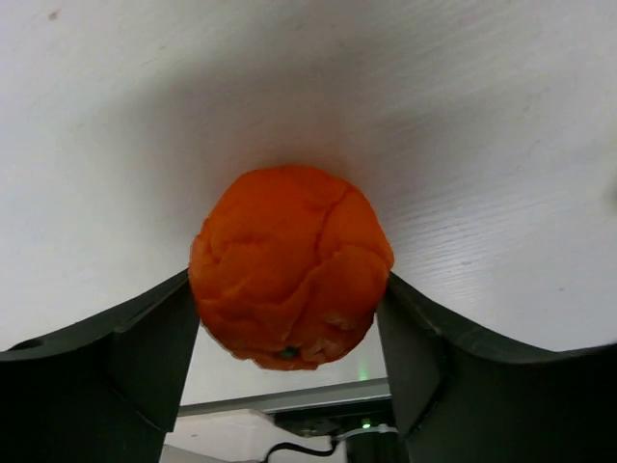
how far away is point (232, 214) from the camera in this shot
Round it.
Estimated at 11 cm.
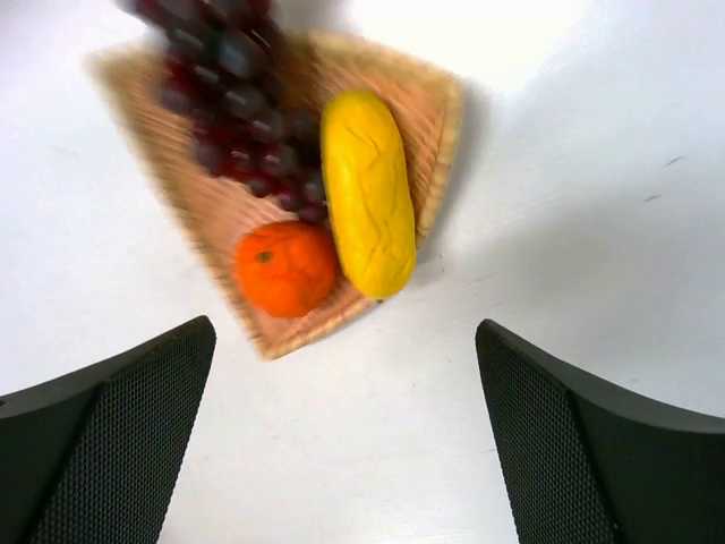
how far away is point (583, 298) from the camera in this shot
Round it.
Estimated at 30 cm.
